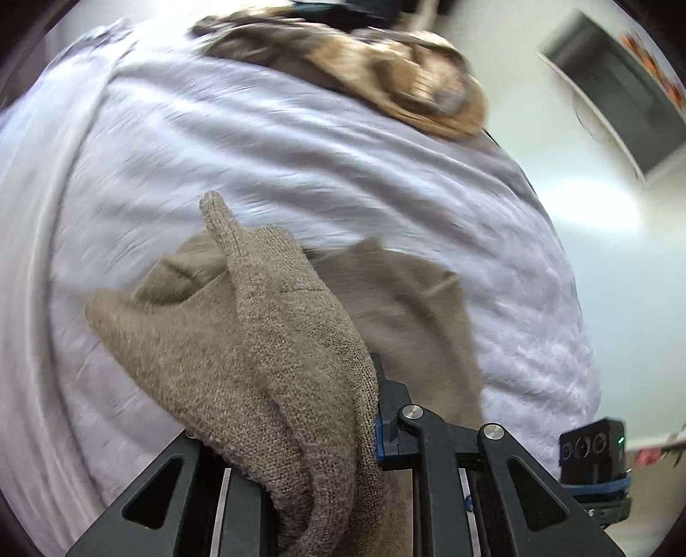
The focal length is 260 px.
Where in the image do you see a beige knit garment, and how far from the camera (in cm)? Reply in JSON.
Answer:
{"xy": [239, 360], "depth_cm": 8.5}

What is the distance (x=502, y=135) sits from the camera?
2.940 feet

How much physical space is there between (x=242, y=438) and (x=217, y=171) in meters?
0.298

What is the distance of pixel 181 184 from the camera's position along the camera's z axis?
0.810 ft

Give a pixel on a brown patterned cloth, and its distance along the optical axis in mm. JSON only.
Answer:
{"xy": [385, 73], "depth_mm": 350}

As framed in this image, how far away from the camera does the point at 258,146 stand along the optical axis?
0.293 metres

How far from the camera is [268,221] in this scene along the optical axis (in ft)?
0.873

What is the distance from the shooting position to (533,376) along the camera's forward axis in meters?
0.294

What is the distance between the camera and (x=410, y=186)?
0.328m

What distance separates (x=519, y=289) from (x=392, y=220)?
0.230 meters

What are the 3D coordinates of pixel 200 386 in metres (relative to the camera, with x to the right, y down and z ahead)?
(-0.047, 0.031, 0.073)

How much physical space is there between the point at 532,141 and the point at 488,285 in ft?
3.326

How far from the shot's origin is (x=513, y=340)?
0.308m

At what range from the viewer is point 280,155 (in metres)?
0.291

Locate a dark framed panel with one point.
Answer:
[614, 94]

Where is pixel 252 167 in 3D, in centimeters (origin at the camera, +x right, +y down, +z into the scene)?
(-10.8, -14.8, 27.5)

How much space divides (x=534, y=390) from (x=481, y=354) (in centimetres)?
12.9

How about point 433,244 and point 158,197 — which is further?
point 433,244

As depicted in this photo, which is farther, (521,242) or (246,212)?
(521,242)

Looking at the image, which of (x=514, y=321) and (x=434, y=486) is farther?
(x=514, y=321)
